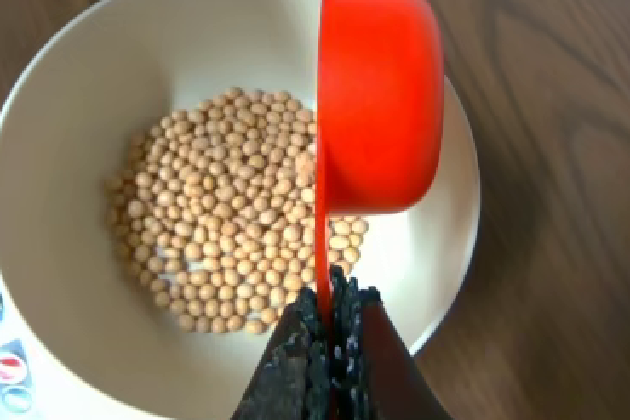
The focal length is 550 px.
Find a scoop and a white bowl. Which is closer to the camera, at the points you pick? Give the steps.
Scoop: at (380, 53), depth ≈ 10.7 cm
White bowl: at (206, 29), depth ≈ 23.9 cm
Compare the depths: 10.7 < 23.9
Closer: scoop
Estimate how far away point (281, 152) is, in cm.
24.8
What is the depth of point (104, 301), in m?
0.205
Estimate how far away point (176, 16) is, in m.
0.228
